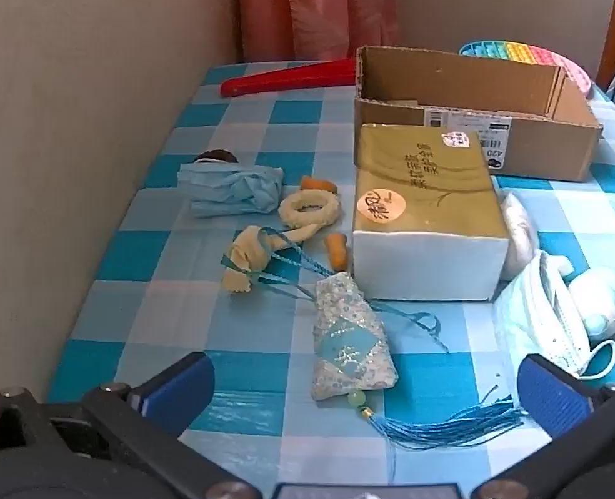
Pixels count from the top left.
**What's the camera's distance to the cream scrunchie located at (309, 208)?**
About 15.1 in.

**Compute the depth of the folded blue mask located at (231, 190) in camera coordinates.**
About 14.6 in.

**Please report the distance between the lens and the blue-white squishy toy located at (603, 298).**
About 9.5 in.

